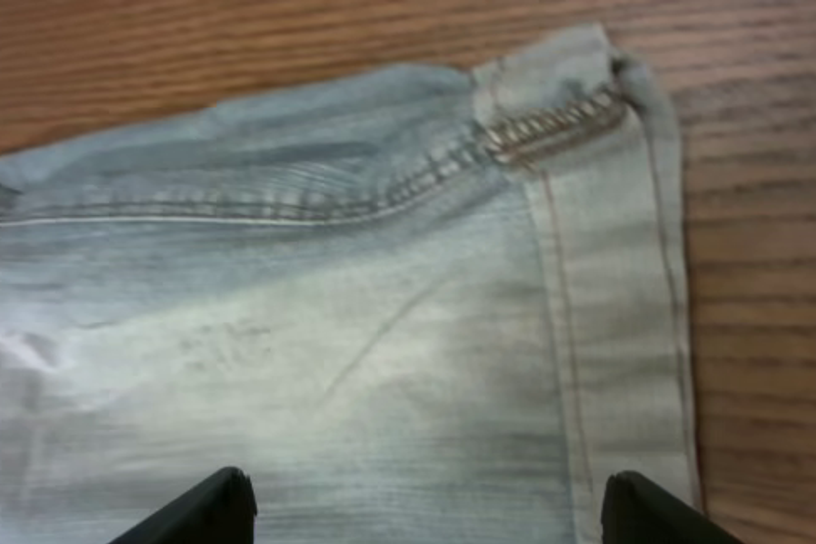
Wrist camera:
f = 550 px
left/right shift for the faded denim shorts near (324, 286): left: 38 millimeters
the faded denim shorts camera range: 199 millimeters
